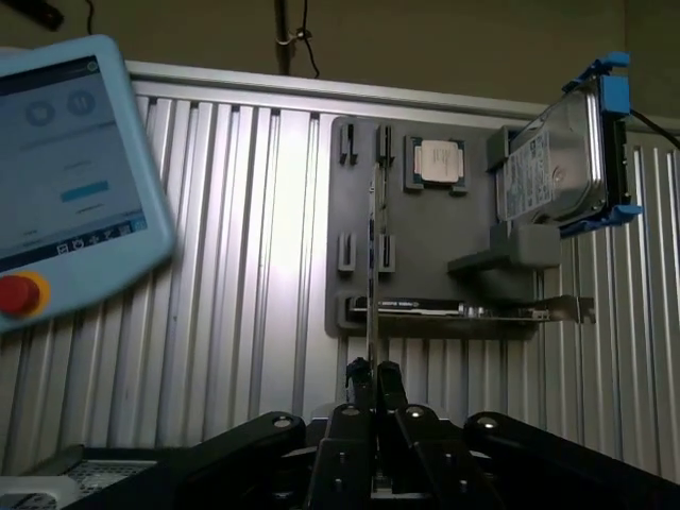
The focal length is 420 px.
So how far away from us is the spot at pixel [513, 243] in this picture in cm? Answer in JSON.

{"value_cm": 27.9}

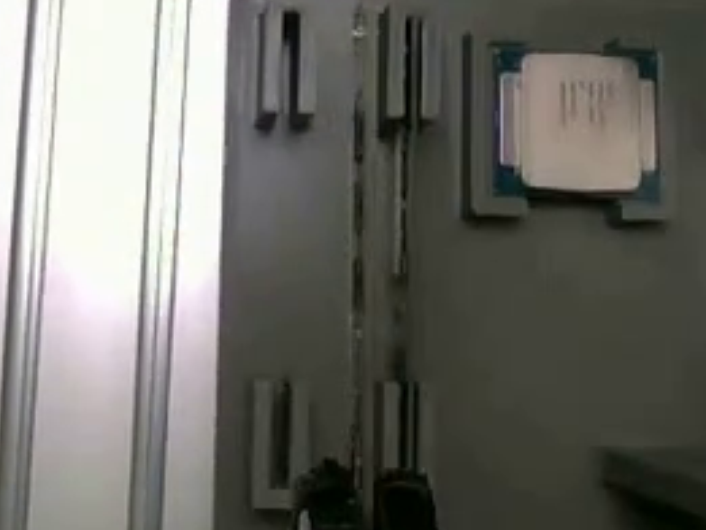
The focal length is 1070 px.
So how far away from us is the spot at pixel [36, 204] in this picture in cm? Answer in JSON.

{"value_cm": 31.4}

